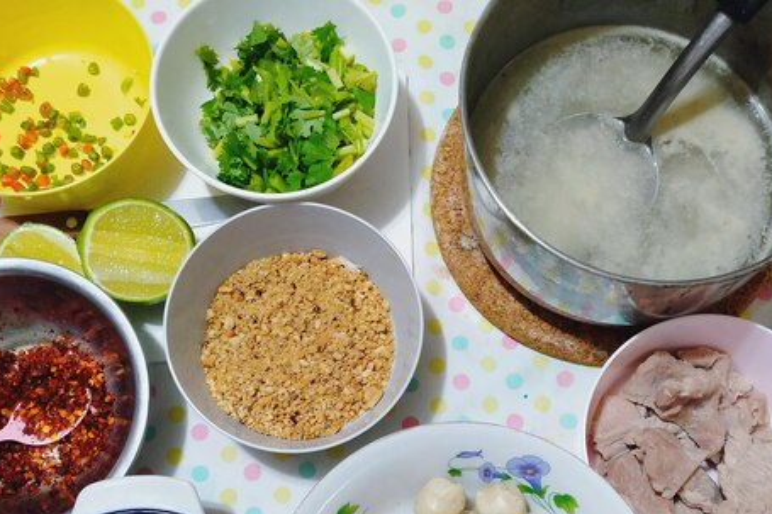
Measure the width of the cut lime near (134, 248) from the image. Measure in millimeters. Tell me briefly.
Width-wise, the cut lime near (134, 248) comes in at 52 mm.
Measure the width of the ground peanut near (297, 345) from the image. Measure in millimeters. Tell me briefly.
Width-wise, the ground peanut near (297, 345) comes in at 88 mm.
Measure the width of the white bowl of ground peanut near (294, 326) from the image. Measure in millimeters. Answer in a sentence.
Width-wise, the white bowl of ground peanut near (294, 326) comes in at 117 mm.
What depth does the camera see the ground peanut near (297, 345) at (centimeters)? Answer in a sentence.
From the lens, the ground peanut near (297, 345) is about 60.9 cm away.
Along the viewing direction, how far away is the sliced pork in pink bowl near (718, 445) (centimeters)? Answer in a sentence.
The sliced pork in pink bowl near (718, 445) appears at a camera distance of 59.9 cm.
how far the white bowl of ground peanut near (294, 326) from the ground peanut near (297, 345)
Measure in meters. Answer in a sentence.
The 3D distance between the white bowl of ground peanut near (294, 326) and the ground peanut near (297, 345) comes to 0.009 m.
